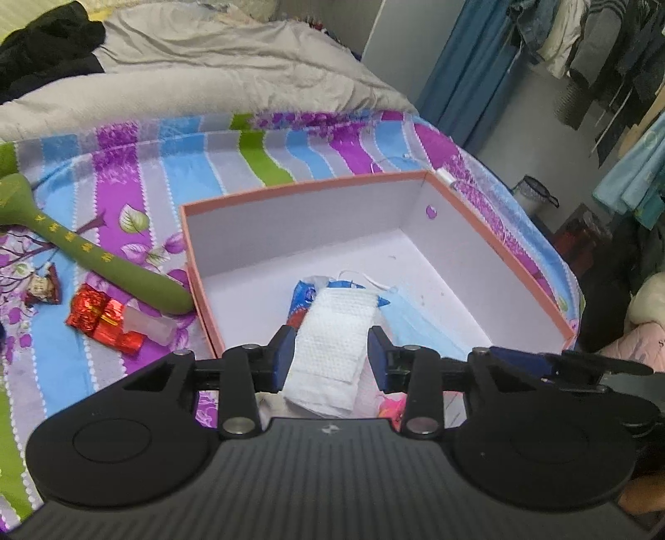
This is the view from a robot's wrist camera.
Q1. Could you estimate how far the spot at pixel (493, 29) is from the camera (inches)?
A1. Looks like 58.4 inches.

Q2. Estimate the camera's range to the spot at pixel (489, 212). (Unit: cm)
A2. Looks like 61.9 centimetres.

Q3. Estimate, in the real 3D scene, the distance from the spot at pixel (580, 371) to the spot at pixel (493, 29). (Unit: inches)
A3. 92.8 inches or so.

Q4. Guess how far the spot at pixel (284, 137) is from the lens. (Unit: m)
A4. 0.552 metres or so.

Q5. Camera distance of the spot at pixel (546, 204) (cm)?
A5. Depth: 178.9 centimetres.

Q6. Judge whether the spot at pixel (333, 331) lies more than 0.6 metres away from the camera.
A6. no

